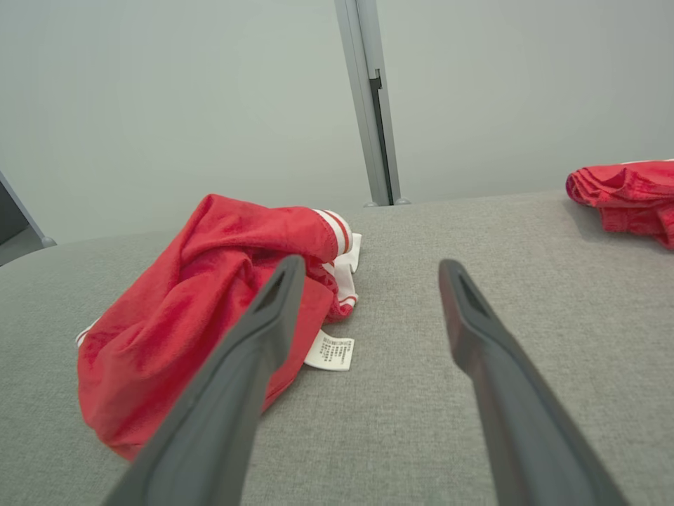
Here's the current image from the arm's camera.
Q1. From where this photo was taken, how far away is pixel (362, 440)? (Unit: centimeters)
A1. roughly 18.2 centimeters

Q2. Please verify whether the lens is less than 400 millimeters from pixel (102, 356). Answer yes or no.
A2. yes

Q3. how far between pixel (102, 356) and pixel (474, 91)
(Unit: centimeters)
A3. roughly 62.4 centimeters

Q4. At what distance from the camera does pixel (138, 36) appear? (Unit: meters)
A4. roughly 0.669 meters

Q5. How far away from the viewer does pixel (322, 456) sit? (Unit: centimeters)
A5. roughly 18.1 centimeters

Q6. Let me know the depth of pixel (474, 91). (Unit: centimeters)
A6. roughly 57.1 centimeters

